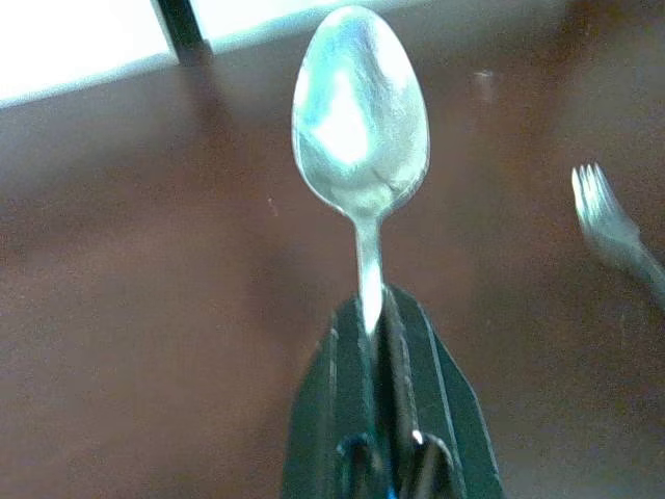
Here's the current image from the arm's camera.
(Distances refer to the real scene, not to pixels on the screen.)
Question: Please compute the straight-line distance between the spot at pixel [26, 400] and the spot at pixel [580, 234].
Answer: about 33.9 cm

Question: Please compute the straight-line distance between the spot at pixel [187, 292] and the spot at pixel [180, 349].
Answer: about 4.2 cm

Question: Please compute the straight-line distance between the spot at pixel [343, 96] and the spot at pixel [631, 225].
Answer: about 23.5 cm

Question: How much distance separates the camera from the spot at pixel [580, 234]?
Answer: about 26.9 cm

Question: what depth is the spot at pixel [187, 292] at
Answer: about 27.1 cm

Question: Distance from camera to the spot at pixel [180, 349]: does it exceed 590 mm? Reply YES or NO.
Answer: NO

